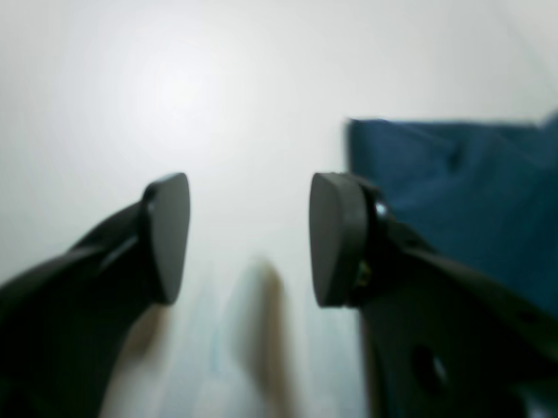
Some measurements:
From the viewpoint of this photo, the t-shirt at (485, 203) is 0.208 meters away.
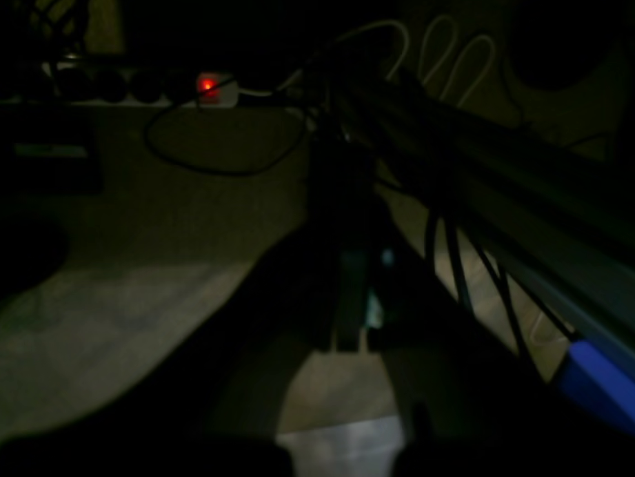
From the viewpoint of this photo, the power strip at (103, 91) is 0.485 meters away.
